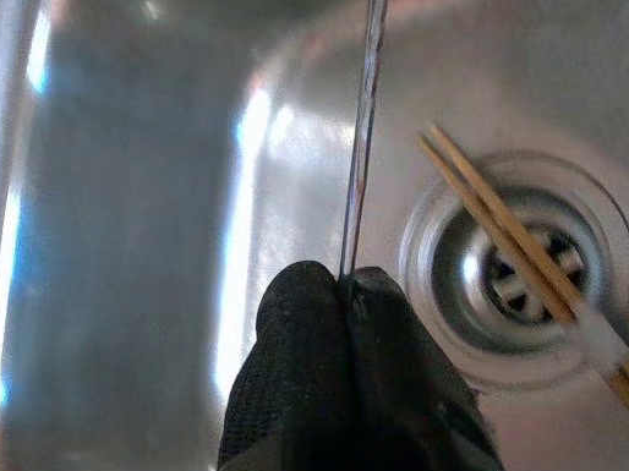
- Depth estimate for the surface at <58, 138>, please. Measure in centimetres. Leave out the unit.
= 26.7
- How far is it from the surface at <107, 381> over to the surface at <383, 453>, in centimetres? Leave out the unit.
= 26.3
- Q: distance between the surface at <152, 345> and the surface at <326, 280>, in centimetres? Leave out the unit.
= 24.3
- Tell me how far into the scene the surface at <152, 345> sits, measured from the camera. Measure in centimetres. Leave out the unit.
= 30.1
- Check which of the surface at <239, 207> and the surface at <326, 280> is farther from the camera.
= surface at <239, 207>
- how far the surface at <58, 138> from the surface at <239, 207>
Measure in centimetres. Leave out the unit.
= 11.9
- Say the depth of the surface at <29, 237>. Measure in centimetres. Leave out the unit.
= 26.3
